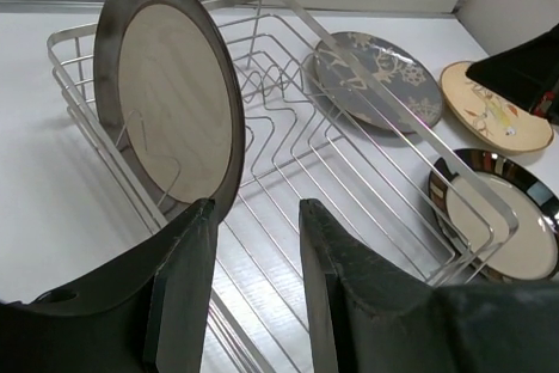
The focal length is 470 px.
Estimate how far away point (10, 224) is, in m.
0.417
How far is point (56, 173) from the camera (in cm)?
46.3
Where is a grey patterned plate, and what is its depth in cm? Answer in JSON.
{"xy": [394, 67], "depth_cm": 73.7}
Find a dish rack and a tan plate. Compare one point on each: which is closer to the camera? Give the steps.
Dish rack: at (309, 151), depth ≈ 58.5 cm
Tan plate: at (505, 127), depth ≈ 72.8 cm
Depths: 58.5 < 72.8
Answer: dish rack
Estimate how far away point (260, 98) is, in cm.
62.0
